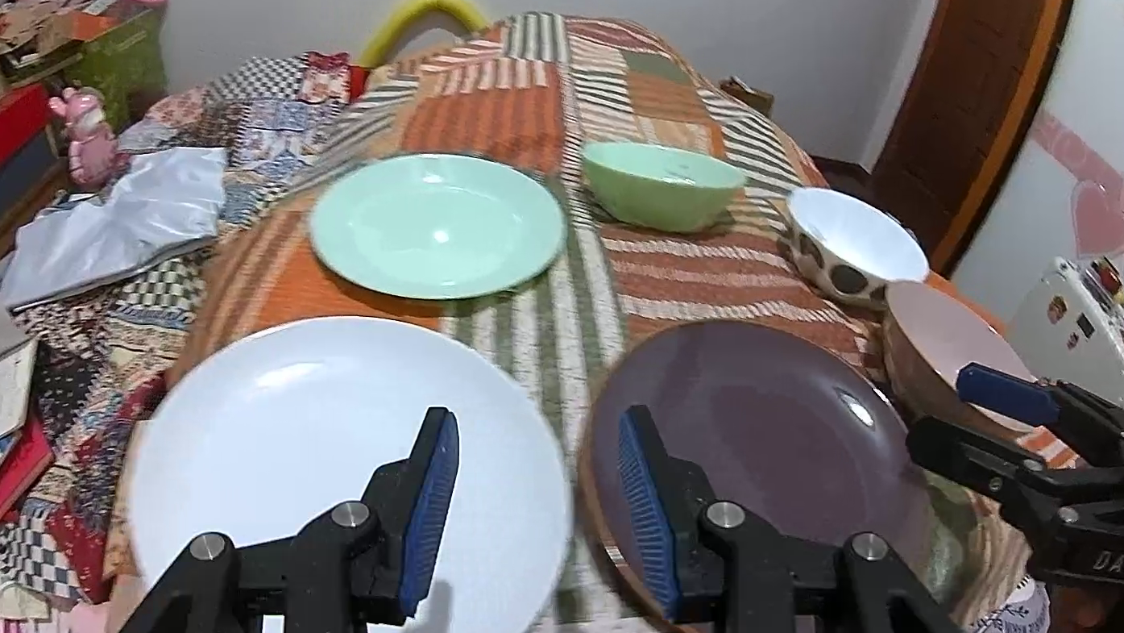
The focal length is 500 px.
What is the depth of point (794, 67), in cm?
174.3
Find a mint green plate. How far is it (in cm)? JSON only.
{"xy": [435, 222], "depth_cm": 36.3}
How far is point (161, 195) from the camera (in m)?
0.573
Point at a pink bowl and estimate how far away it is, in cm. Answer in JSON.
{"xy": [951, 347], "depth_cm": 29.2}
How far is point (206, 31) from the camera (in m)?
1.228
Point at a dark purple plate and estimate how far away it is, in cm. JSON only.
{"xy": [765, 460], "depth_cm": 21.6}
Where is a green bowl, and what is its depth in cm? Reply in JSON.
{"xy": [661, 182], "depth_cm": 35.1}
